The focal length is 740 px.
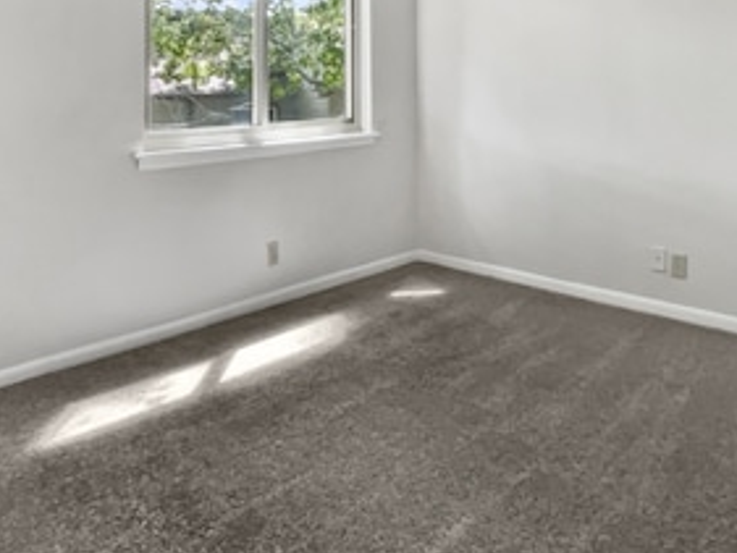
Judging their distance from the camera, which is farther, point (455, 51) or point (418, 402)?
point (455, 51)

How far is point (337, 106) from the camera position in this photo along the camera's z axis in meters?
4.45

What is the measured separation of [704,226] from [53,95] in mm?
3038

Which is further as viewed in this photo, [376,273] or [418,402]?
[376,273]

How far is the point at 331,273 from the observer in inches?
173

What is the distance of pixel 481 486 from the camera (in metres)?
2.36

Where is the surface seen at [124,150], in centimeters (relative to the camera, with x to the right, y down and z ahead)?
(-108, -58, 329)

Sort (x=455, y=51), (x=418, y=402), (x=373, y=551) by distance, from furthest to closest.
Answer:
1. (x=455, y=51)
2. (x=418, y=402)
3. (x=373, y=551)

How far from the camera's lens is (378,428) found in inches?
107

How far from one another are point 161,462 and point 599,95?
277 centimetres

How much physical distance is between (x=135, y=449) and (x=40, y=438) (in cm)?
35

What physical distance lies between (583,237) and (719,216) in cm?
74

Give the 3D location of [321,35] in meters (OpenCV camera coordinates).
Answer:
(-0.28, -1.45, 4.25)

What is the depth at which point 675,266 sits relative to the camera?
12.3 ft

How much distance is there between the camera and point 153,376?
10.5 ft

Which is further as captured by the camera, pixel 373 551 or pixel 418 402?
pixel 418 402

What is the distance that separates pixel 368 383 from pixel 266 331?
0.79m

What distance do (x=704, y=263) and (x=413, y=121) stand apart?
1.98 metres

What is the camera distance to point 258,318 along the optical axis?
3883mm

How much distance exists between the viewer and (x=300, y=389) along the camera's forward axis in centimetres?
306

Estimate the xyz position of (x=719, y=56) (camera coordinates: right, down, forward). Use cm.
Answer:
(168, -106, 337)

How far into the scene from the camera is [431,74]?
460 centimetres

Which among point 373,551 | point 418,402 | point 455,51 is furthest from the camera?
point 455,51
